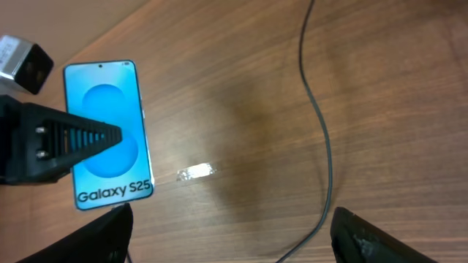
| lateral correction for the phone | left |
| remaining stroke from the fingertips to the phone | 0.111 m |
